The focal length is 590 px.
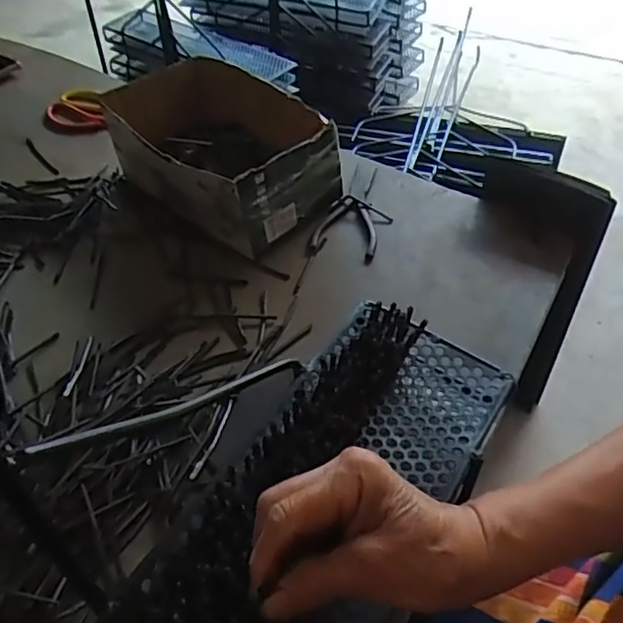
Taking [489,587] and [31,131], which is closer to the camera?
[489,587]

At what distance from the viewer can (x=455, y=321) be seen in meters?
0.632

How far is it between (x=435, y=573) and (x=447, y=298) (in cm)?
40.8

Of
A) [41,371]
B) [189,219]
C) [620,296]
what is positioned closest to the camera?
[41,371]

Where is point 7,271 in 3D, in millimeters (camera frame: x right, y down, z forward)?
(-367, -48, 713)

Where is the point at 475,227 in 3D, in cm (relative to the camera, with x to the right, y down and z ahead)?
(20.9, -10.8, 75.5)

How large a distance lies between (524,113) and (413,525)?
7.361 feet

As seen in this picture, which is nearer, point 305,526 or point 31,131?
point 305,526

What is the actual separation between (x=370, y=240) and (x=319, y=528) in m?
0.491

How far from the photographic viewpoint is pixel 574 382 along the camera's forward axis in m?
1.261

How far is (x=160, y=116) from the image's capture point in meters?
0.833

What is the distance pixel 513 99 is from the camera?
2.356 meters

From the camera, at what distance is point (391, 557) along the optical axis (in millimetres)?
273

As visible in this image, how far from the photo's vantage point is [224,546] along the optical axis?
34.9 cm

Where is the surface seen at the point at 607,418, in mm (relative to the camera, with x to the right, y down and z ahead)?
(628, 227, 1256)

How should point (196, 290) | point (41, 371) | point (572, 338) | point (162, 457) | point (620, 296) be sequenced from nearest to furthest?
point (162, 457) → point (41, 371) → point (196, 290) → point (572, 338) → point (620, 296)

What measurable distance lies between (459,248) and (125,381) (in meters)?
0.419

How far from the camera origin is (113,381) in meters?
0.585

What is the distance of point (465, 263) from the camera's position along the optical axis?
2.306ft

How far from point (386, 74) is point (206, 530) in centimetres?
202.0

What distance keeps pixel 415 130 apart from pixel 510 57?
1.155 m

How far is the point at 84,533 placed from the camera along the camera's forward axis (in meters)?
0.459
